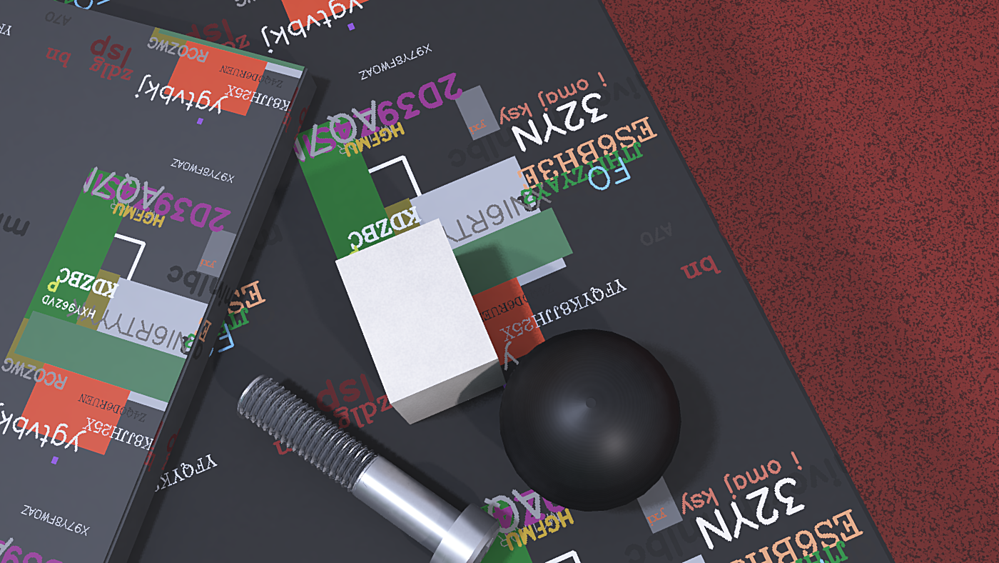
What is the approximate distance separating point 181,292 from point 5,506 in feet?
0.296

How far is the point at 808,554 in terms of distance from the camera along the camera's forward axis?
13.52 inches

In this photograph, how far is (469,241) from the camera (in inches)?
15.05

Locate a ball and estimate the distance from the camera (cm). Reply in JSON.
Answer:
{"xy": [590, 420], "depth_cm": 30.4}

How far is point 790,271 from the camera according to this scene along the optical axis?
3.584 ft

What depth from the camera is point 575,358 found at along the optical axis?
31.4 centimetres

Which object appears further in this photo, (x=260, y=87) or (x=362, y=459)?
(x=260, y=87)

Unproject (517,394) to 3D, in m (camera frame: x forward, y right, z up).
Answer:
(0.319, 0.005, -0.034)

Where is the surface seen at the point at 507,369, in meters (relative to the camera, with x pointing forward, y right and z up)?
(0.368, 0.003, -0.030)

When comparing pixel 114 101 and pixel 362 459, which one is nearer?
pixel 362 459

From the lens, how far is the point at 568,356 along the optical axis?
31.5 centimetres

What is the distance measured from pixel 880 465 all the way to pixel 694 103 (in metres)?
0.424

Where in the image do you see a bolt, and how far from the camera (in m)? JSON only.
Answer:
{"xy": [369, 476], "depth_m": 0.340}

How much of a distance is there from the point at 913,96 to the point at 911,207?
5.03 inches

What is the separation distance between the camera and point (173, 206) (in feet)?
1.237

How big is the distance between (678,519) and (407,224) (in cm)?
14.1

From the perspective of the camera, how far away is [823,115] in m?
1.140

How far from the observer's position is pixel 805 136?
3.721 feet

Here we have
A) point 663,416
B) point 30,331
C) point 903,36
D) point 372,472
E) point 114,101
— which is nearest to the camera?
point 663,416
